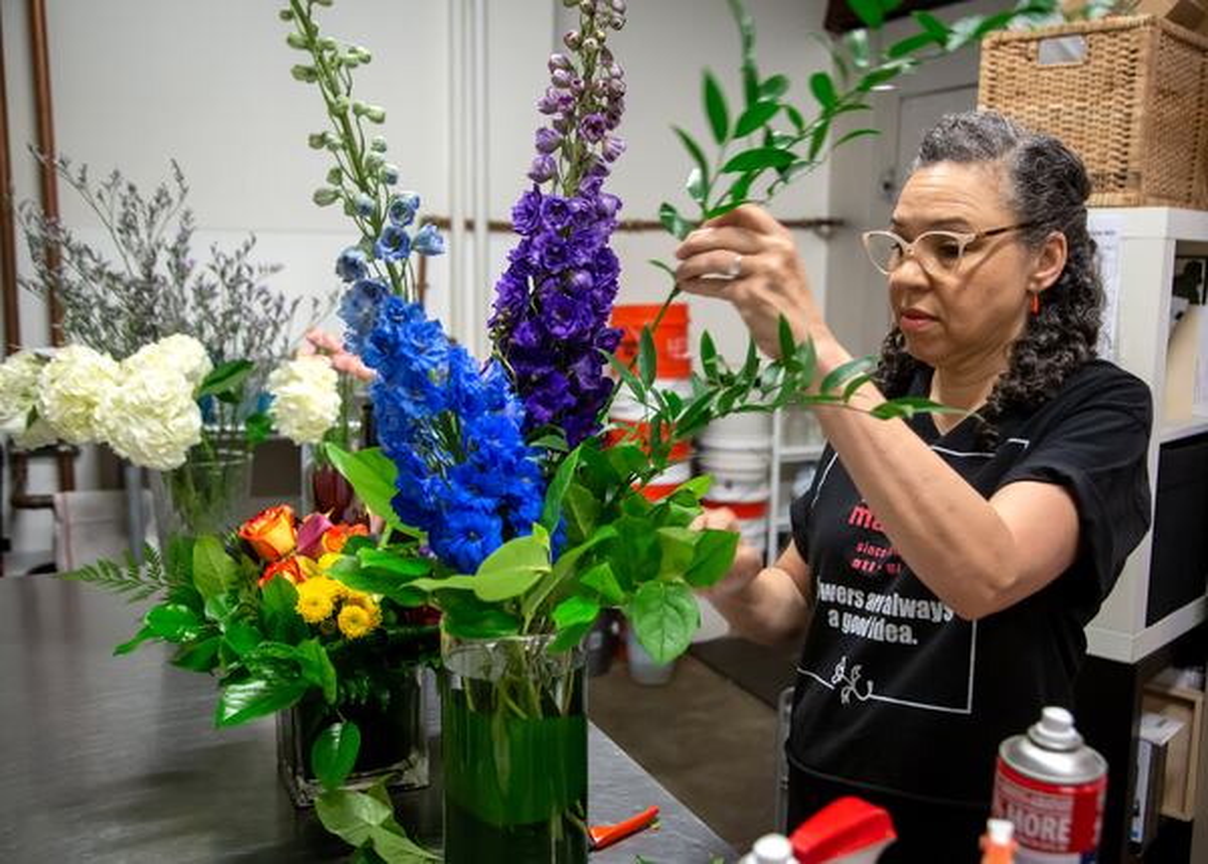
| the eyeglasses observed depth | 1.62 metres |
| the tall cylindrical vase located at <202, 494> compared to the white bucket located at <735, 474>, nearer | the tall cylindrical vase |
| the point at <468, 319> compared to the point at <1019, 432>, nearer | the point at <1019, 432> |
| the clear glass vase located at <377, 738> depth from viewpoint | 1.41 metres |
| the floral arrangement located at <274, 623> z-depth | 1.34 metres |
| range to the point at <850, 720> | 1.65 metres |
